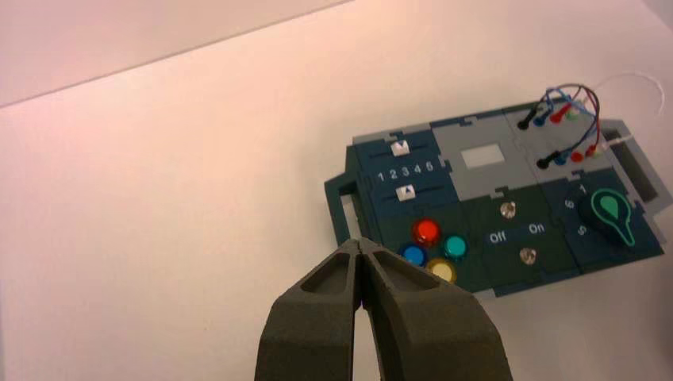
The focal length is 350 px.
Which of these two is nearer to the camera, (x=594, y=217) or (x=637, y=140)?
(x=594, y=217)

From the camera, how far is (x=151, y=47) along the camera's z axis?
55.6 cm

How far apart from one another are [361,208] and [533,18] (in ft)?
1.689

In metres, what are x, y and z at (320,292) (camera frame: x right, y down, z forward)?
(-0.004, 0.026, 0.090)

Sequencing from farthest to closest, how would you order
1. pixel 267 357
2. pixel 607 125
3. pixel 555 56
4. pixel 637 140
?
1. pixel 555 56
2. pixel 637 140
3. pixel 607 125
4. pixel 267 357

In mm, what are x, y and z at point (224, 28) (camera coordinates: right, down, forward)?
(-188, -280, 581)

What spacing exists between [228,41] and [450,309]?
62.6 cm

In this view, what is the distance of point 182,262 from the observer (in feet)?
1.477

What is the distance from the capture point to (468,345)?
0.229 feet

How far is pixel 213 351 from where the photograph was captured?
411 millimetres

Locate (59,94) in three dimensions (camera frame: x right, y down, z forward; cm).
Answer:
(-44.6, -16.0, 55.1)

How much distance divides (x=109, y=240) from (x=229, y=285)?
0.593 ft

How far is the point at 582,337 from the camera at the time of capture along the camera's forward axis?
41.7cm

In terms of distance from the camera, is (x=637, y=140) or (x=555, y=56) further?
(x=555, y=56)

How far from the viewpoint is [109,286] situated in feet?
1.440

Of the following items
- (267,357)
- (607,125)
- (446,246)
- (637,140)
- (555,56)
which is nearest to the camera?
(267,357)

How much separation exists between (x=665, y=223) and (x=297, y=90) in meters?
0.564

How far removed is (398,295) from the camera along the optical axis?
85 mm

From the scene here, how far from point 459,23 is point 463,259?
1.490 feet

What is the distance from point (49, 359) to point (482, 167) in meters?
0.566

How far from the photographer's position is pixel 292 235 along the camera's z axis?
1.523 ft

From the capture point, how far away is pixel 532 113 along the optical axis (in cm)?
42.2

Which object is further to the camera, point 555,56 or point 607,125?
point 555,56
